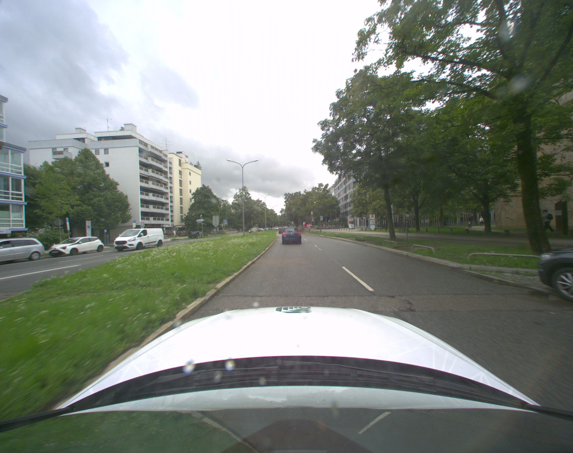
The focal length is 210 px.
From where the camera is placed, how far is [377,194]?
148 ft

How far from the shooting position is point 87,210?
36.1 metres

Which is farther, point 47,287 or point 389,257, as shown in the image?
point 389,257

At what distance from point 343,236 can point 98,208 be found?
4453 centimetres

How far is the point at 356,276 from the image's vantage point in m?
6.43

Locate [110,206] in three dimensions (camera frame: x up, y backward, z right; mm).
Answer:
(3499, -41555, -34894)

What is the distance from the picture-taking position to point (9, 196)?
70.9 feet

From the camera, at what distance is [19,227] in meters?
22.3

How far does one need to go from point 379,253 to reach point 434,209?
27765 millimetres

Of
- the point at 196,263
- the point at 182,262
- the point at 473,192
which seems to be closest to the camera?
the point at 196,263

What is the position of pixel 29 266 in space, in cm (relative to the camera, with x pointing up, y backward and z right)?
(-228, -1210, -1474)

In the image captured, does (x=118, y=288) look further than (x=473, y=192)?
No

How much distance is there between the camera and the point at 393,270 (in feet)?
23.6

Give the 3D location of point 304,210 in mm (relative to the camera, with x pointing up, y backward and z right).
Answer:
(3248, -49137, 3257)

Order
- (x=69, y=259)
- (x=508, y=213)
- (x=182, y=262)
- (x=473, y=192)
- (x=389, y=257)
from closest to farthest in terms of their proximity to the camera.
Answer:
(x=182, y=262) < (x=389, y=257) < (x=69, y=259) < (x=473, y=192) < (x=508, y=213)

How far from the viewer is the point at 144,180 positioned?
168 ft

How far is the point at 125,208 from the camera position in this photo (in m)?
42.2

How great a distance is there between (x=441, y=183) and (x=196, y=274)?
19579 mm

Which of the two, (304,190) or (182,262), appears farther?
(304,190)

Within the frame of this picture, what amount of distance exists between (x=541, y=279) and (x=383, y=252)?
6.92 metres

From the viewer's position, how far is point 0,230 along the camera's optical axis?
20.7 m

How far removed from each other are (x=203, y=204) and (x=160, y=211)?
45.5 feet

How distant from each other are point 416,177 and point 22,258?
1203 inches
